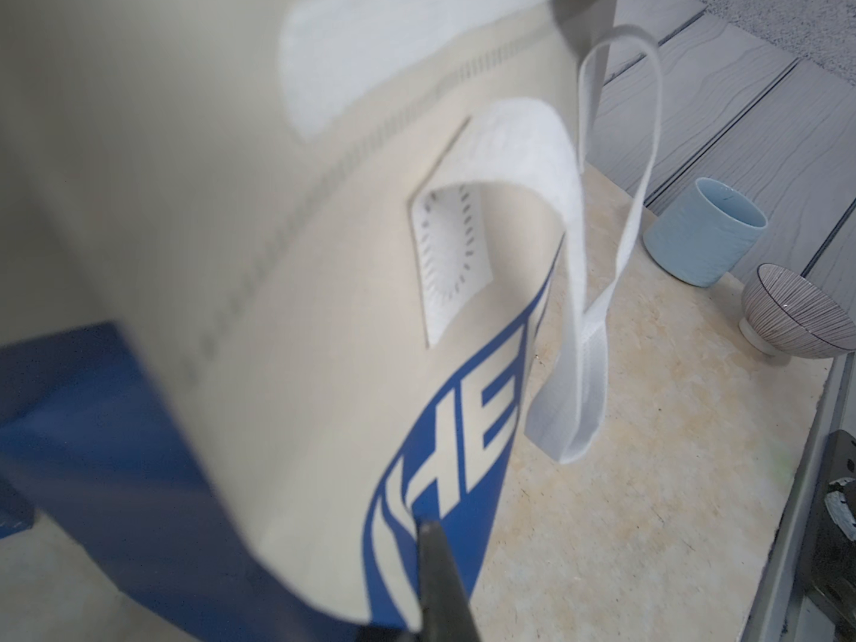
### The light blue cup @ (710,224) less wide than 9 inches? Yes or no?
yes

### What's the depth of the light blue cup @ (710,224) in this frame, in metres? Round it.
~0.45 metres

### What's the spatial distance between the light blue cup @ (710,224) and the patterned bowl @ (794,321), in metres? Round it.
~0.12 metres

